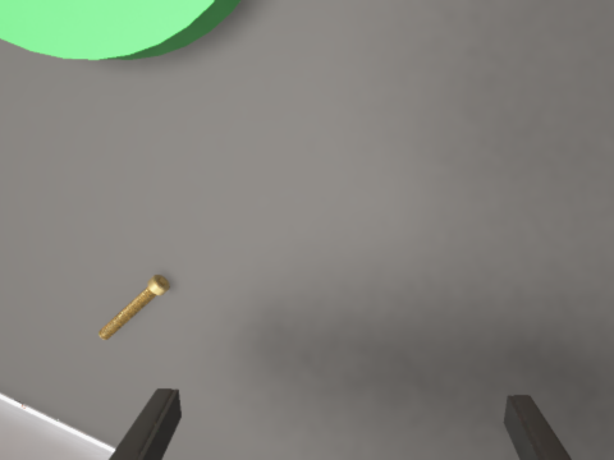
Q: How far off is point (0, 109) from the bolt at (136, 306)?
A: About 8.4 cm.
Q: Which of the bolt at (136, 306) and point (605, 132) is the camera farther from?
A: The bolt at (136, 306).
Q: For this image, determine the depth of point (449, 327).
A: About 19.0 cm.
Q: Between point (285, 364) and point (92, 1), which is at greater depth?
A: Point (285, 364).
